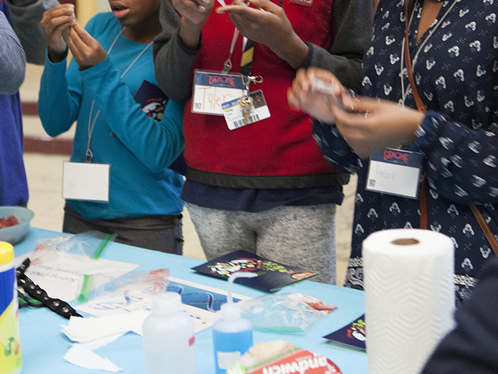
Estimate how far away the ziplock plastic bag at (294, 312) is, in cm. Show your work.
Opposite edges: (241, 312), (336, 307)
Actual size ≈ 16.8 cm
Size in pixels = √((336 - 241)² + (312 - 307)²) = 95 px
Focal length ≈ 780 px
Distance = focal length × actual size / size in pixels = 780 × 16.8 / 95 = 137.9 cm
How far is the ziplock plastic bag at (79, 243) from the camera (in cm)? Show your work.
Opposite edges: (40, 239), (106, 247)
Actual size ≈ 15.2 cm
Size in pixels = √((106 - 40)² + (247 - 239)²) = 66 px
Distance = focal length × actual size / size in pixels = 780 × 15.2 / 66 = 179.6 cm
